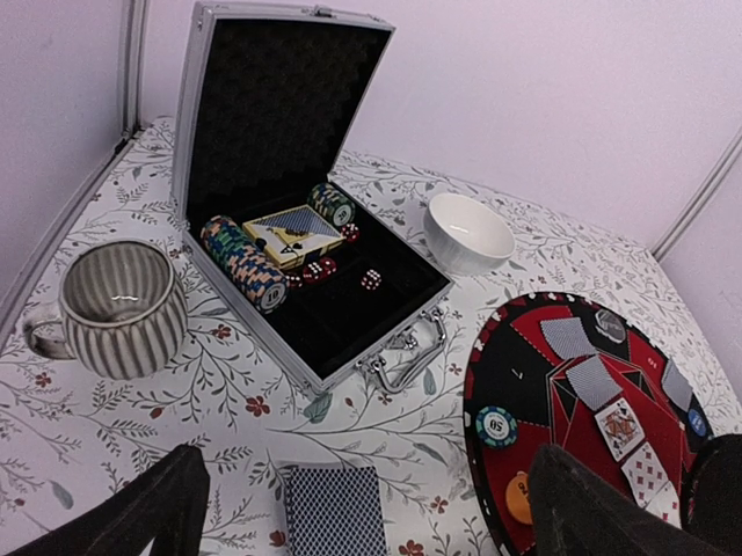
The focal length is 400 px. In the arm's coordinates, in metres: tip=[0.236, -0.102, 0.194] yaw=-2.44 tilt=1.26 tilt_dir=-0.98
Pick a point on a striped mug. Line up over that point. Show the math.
Striped mug: pixel (128, 306)
Spot straight below the gripper: (277, 542)
Gap right in the picture ≈ -0.151 m
Gap up in the picture ≈ 0.153 m
Picture right, in the arm's axes = (cos(yaw), sin(yaw)) = (cos(-2.44), sin(-2.44)) = (-0.764, -0.645)
Picture up, in the arm's axes = (-sin(yaw), cos(yaw)) = (0.645, -0.764)
Move = gap right × picture right + gap up × picture up = -0.151 × (-0.764, -0.645) + 0.153 × (0.645, -0.764) = (0.214, -0.019) m
New position = tip + move = (0.236, -0.102) + (0.214, -0.019) = (0.450, -0.121) m
Distance to move = √(0.214² + (-0.019)²) = 0.215 m
Lined up before moving (within 0.02 m)? 0.215 ≥ 0.02, so no
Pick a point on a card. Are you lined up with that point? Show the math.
Card: pixel (622, 431)
Spot straight below the gripper: (277, 542)
Gap right in the picture ≈ 0.379 m
Gap up in the picture ≈ 0.108 m
Picture right, in the arm's axes = (cos(yaw), sin(yaw)) = (cos(-2.44), sin(-2.44)) = (-0.764, -0.645)
Picture up, in the arm's axes = (-sin(yaw), cos(yaw)) = (0.645, -0.764)
Move = gap right × picture right + gap up × picture up = 0.379 × (-0.764, -0.645) + 0.108 × (0.645, -0.764) = (-0.220, -0.327) m
New position = tip + move = (0.236, -0.102) + (-0.220, -0.327) = (0.016, -0.429) m
Distance to move = √((-0.220)² + (-0.327)²) = 0.394 m
Lined up (within 0.02 m)? 0.394 ≥ 0.02, so no
